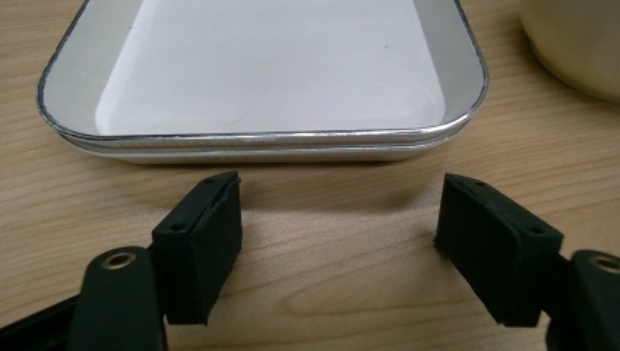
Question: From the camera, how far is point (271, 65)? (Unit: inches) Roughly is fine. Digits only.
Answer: 6

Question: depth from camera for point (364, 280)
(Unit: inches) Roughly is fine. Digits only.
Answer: 4

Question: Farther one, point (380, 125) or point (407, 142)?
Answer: point (380, 125)

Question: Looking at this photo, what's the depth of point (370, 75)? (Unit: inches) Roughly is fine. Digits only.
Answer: 5

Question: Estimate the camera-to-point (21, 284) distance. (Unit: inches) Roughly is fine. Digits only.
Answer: 4

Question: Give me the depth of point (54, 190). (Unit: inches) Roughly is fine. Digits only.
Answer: 4

